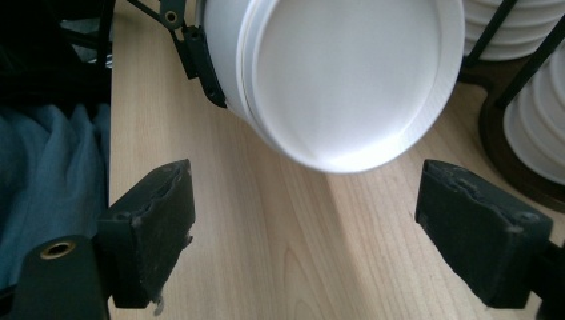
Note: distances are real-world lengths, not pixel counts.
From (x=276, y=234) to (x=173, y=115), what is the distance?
0.444 ft

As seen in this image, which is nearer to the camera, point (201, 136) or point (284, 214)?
point (284, 214)

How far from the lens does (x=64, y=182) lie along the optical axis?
21.2cm

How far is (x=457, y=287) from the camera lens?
0.529ft

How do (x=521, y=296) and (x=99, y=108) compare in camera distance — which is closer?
(x=521, y=296)

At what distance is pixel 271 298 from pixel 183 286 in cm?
5.9

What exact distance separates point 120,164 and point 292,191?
144 mm

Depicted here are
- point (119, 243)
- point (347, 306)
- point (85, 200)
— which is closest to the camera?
point (119, 243)

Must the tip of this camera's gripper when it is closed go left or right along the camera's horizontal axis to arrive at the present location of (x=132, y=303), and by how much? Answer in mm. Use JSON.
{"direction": "left", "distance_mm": 44}

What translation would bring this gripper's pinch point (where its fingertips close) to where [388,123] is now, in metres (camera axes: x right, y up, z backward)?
(0.033, 0.021, -0.001)

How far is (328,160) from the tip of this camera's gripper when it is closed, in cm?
1.2

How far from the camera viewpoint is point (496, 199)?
70 mm

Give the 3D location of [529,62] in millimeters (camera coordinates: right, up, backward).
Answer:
(135, 53, -156)

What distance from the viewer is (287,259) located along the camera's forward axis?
183 millimetres

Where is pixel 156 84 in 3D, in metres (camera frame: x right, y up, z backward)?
(-0.115, 0.069, -0.264)

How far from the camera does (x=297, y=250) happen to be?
184 mm

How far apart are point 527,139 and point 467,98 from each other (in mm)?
55

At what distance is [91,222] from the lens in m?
0.211

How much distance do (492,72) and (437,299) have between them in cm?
15.4

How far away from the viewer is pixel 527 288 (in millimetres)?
65

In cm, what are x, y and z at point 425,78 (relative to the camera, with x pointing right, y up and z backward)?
(5.4, 3.1, -10.8)

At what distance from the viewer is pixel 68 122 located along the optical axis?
0.250 meters

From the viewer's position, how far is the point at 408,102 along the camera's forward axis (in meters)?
0.111

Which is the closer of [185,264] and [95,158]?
[185,264]

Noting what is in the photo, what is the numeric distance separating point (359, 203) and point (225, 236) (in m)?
0.092

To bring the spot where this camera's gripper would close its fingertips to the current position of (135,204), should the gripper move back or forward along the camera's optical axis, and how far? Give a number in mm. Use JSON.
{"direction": "back", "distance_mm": 44}

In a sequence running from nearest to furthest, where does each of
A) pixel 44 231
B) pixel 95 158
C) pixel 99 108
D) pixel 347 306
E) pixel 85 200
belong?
pixel 347 306, pixel 44 231, pixel 85 200, pixel 95 158, pixel 99 108
